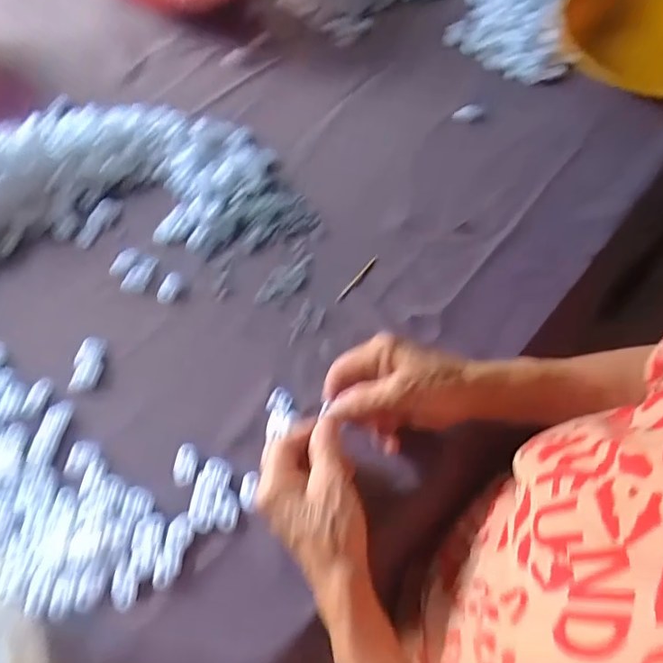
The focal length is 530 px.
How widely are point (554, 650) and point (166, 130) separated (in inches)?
22.19

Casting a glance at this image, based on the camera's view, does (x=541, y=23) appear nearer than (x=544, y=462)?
No

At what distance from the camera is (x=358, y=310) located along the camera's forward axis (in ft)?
1.631

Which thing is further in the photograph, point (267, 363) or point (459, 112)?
point (459, 112)

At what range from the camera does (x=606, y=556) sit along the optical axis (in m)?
0.236

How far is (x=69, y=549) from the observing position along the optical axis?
1.259 ft

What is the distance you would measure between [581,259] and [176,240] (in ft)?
1.333

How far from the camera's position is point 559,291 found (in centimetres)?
51.2

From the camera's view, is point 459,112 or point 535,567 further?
point 459,112

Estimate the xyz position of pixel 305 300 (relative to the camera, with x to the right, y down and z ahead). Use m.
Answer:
(-0.024, -0.029, 0.500)

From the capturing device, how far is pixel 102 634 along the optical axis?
35.8 cm

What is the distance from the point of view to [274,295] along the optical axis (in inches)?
19.74

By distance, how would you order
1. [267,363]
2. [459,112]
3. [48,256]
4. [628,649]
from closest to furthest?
[628,649]
[267,363]
[48,256]
[459,112]

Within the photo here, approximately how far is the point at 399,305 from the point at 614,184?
279 millimetres

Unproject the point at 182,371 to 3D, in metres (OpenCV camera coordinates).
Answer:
(-0.134, 0.036, 0.474)

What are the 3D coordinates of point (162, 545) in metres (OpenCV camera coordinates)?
(-0.125, 0.159, 0.390)

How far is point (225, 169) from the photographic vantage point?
54.9 cm

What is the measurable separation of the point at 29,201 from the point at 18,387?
19.3cm

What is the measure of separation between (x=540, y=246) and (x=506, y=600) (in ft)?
1.159

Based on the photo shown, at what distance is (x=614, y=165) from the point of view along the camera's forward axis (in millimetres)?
575

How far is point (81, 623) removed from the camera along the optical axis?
36.0 centimetres

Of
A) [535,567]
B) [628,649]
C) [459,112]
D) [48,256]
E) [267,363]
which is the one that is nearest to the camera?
[628,649]

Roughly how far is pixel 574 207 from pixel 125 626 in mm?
549
